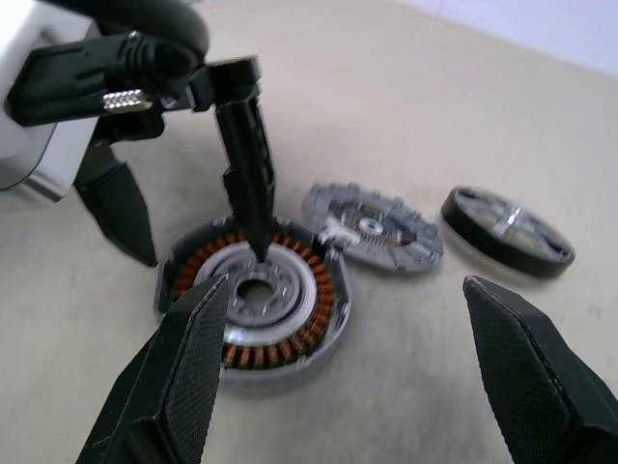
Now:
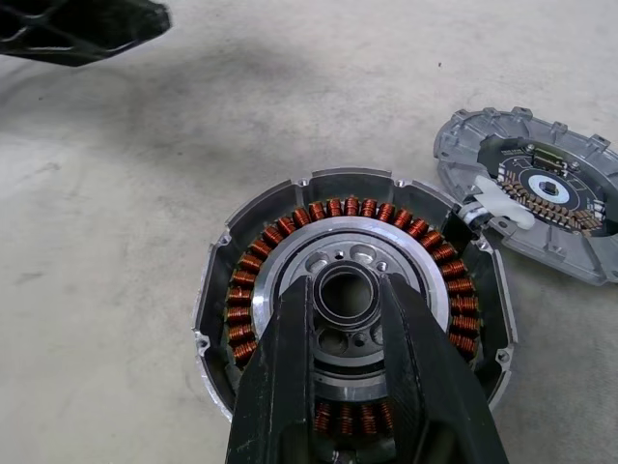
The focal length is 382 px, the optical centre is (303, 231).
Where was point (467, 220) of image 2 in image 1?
[322, 242]
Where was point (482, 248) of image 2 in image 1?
[332, 256]
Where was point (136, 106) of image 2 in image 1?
hidden
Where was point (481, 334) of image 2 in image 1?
[336, 305]
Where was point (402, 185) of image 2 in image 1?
[284, 225]
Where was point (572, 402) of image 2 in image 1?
[390, 340]
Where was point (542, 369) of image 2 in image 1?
[374, 326]
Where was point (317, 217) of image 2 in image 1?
[232, 244]
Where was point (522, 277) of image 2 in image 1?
[361, 278]
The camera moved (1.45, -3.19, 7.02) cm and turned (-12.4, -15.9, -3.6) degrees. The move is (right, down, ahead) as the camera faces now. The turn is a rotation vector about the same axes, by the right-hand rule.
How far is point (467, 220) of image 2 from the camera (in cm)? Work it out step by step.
Same point in image 1: (322, 242)
Lens distortion: small
Without the rotation = (322, 242) rotated by (12.4, 15.9, 3.6) degrees = (436, 161)
Parallax in y = 161 - 220 = -59 px
Pixels from centre = 161 - 231 = -70 px
Depth = (focal length * move down - pixels from centre * move ahead) / parallax = (382 * (-3.19) - (-70) * 7.02) / (-59) = (-1218.58 - (-491.4)) / (-59) = -727.18 / (-59) = 12.3 cm
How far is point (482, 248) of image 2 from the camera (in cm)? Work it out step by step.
Same point in image 1: (332, 256)
Lens distortion: small
Without the rotation = (332, 256) rotated by (12.4, 15.9, 3.6) degrees = (446, 177)
Parallax in y = 177 - 248 = -71 px
Pixels from centre = 177 - 231 = -54 px
Depth = (focal length * move down - pixels from centre * move ahead) / parallax = (382 * (-3.19) - (-54) * 7.02) / (-71) = (-1218.58 - (-379.08)) / (-71) = -839.5 / (-71) = 11.8 cm
